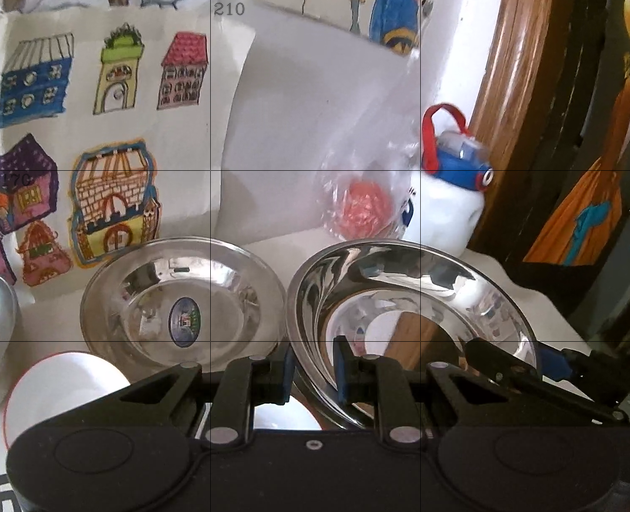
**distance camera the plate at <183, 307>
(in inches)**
9.3

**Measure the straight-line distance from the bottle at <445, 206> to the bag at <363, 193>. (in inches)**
3.9

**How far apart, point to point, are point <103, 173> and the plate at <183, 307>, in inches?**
4.9

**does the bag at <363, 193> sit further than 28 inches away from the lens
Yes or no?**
No

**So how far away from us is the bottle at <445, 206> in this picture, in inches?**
13.7

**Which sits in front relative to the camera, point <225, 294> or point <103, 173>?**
point <103, 173>

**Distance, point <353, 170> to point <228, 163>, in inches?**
5.9

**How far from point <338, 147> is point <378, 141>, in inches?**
2.1

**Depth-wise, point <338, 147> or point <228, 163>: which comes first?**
point <228, 163>

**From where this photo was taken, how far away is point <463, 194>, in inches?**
13.4

